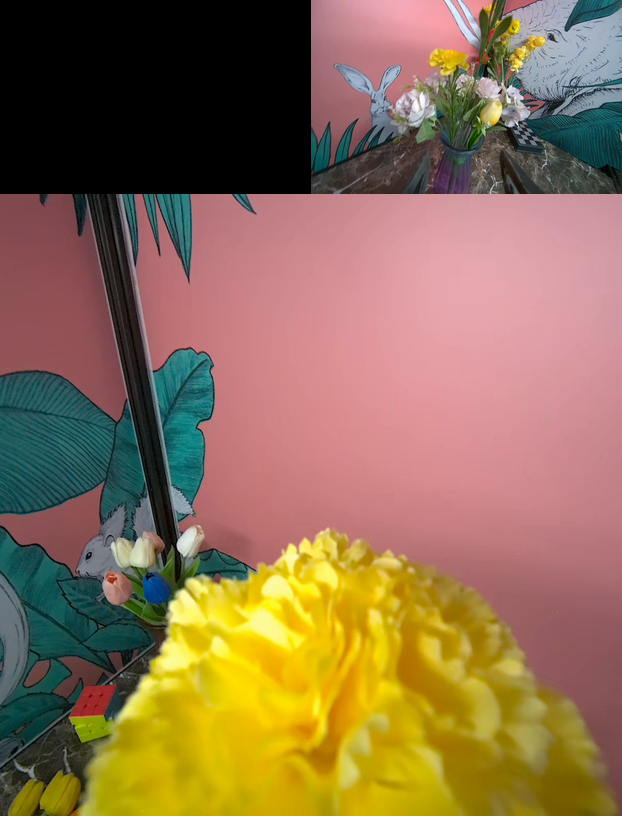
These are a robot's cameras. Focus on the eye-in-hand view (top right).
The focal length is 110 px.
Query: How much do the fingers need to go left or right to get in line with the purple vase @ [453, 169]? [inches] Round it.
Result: left by 1
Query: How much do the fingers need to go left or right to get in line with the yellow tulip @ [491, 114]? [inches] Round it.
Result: right by 2
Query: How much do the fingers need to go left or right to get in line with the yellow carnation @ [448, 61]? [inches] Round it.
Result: left by 1
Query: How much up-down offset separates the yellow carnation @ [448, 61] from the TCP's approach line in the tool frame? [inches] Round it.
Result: up by 2
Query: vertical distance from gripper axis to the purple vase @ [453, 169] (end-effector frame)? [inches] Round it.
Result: down by 7
